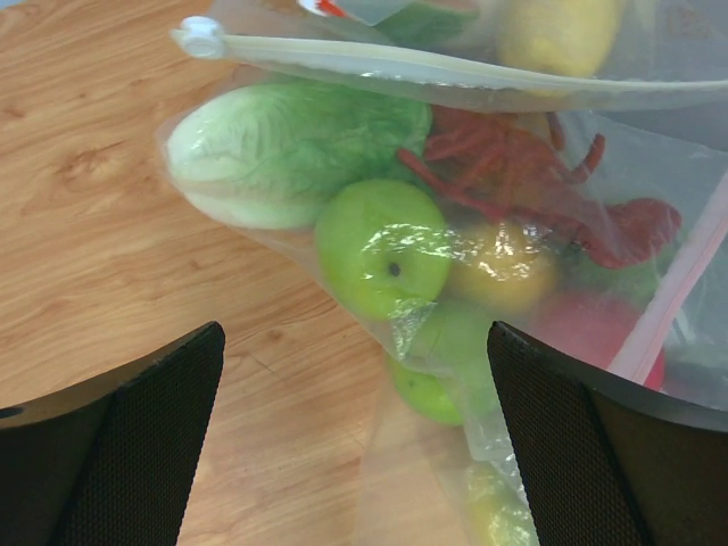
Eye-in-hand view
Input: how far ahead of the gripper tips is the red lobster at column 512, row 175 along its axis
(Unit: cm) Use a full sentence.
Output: In the gripper's forward direction, the gap from the tips to the red lobster at column 512, row 175 measures 13.6 centimetres.
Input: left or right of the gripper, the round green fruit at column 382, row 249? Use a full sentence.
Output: With respect to the fingers, the round green fruit at column 382, row 249 is located on the right.
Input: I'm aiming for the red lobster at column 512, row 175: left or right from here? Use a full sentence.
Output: To line up with the red lobster at column 512, row 175, the gripper must shift right.
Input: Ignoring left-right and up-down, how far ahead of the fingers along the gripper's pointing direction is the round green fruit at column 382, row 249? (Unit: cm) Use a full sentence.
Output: The axial distance from the jaws to the round green fruit at column 382, row 249 is 7.2 centimetres.
